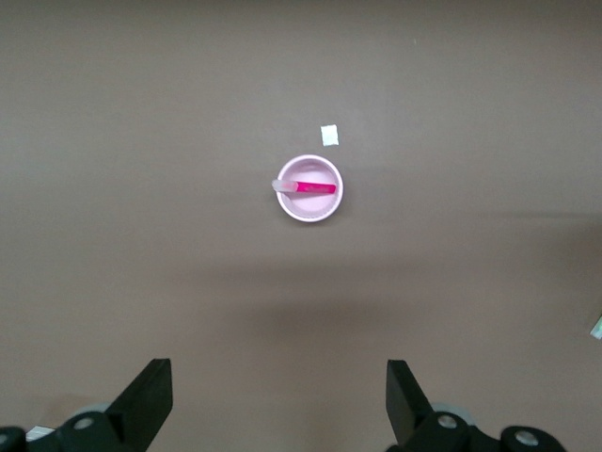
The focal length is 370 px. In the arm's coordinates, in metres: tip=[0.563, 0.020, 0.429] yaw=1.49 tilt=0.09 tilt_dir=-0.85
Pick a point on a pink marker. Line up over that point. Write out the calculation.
Pink marker: at (313, 188)
Where the gripper would land: (313, 228)
Error right in the picture ≈ 0.003 m
Error up in the picture ≈ 0.065 m
Picture right, in the arm's axes = (cos(yaw), sin(yaw)) = (cos(1.49), sin(1.49)) = (0.081, 0.997)
Picture up, in the arm's axes = (-sin(yaw), cos(yaw)) = (-0.997, 0.081)
Move = error right · picture right + error up · picture up = 0.003 · (0.081, 0.997) + 0.065 · (-0.997, 0.081) = (-0.065, 0.008) m
Target = tip + move = (0.563, 0.020) + (-0.065, 0.008) = (0.498, 0.028) m
Distance to move = √((-0.065)² + 0.008²) = 0.065 m
Lined up already (within 0.02 m)? 0.065 ≥ 0.02, so no
